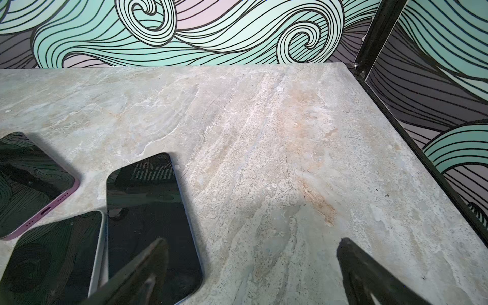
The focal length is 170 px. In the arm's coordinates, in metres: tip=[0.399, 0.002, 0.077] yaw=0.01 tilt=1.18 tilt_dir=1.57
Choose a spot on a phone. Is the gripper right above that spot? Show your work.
Phone: pixel (51, 273)
Where the gripper would land: (246, 270)
Offset right in the picture: about -0.162 m
Offset up in the picture: about -0.002 m
Picture right, in the arm's axes = (cos(yaw), sin(yaw)) = (cos(0.01), sin(0.01)) = (1.000, 0.010)
Picture up, in the arm's axes = (-sin(yaw), cos(yaw)) = (-0.010, 1.000)
Move = offset right * picture right + offset up * picture up = -0.162 * (1.000, 0.010) + (-0.002) * (-0.010, 1.000) = (-0.162, -0.004) m
Goal = tip + move = (0.399, 0.002) + (-0.162, -0.004) = (0.237, -0.002) m
Length of the move = sqrt((-0.162)^2 + (-0.004)^2) = 0.162 m
Lined up (within 0.02 m)? 0.162 >= 0.02, so no
